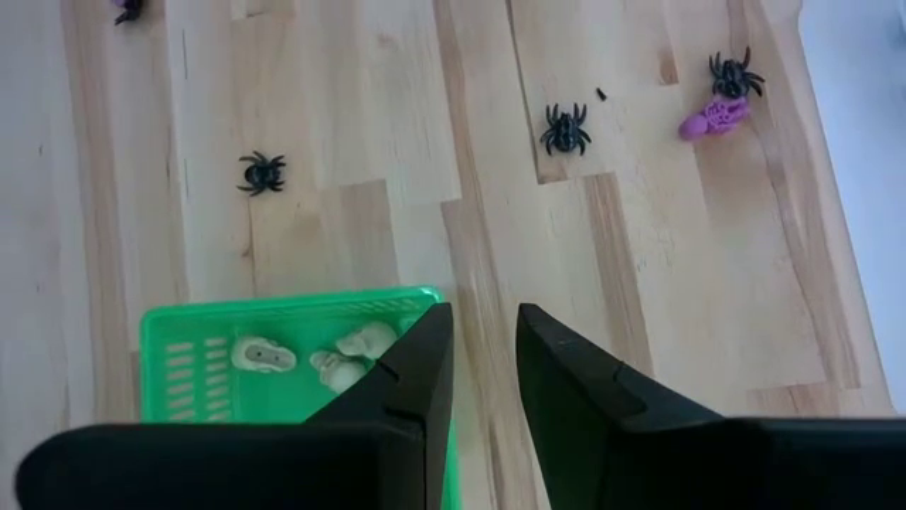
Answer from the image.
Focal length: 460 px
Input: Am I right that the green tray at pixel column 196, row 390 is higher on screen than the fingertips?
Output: No
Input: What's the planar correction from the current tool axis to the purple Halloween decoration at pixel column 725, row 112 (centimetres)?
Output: Right 13.7 cm, then up 4.0 cm
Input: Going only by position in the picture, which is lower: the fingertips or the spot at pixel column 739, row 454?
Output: The spot at pixel column 739, row 454
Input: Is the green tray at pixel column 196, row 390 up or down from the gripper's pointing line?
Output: Down
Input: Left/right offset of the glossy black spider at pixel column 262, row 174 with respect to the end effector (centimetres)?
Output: Left 12.4 cm
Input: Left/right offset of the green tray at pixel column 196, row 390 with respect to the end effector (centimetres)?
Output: Left 14.7 cm
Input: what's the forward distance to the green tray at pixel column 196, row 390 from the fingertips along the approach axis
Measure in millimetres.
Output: 108 mm
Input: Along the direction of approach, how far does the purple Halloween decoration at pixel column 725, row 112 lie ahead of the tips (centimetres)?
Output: 15.6 cm
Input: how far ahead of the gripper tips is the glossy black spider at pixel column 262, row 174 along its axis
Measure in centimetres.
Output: 18.3 cm
